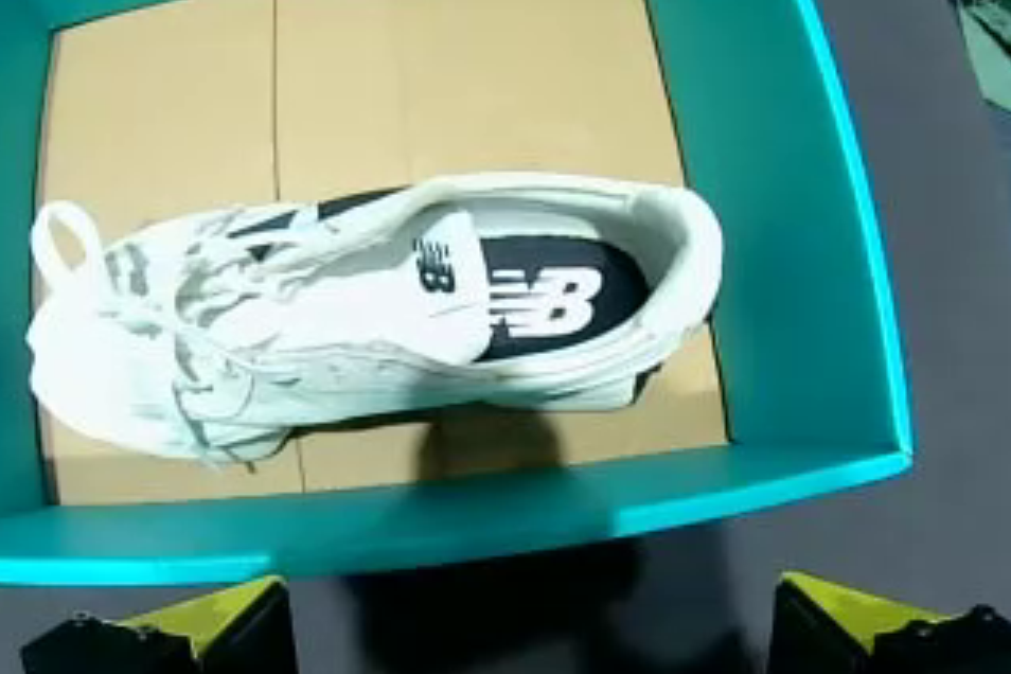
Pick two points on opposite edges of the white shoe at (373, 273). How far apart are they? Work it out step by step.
Actual size ≈ 7.5 cm
Endpoints: (368, 197), (383, 416)
Apparent size = √((383 − 368)² + (416 − 197)²) = 220 px
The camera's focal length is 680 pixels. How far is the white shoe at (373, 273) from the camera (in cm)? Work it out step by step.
Distance = focal length × actual size / apparent size = 680 × 7.5 / 220 = 23.2 cm
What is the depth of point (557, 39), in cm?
34.2
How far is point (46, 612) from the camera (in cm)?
26.9
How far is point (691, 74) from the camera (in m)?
0.319
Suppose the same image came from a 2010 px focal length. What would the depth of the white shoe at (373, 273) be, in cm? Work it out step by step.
Distance = focal length × actual size / apparent size = 2010 × 7.5 / 220 = 68.5 cm
